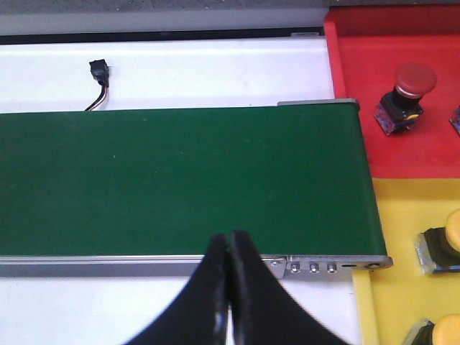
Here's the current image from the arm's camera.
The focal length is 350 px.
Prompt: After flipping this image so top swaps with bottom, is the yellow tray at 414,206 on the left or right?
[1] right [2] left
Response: [1] right

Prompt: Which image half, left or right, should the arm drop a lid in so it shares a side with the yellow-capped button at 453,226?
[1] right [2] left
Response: [1] right

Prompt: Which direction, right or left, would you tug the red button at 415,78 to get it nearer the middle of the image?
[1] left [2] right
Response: [1] left

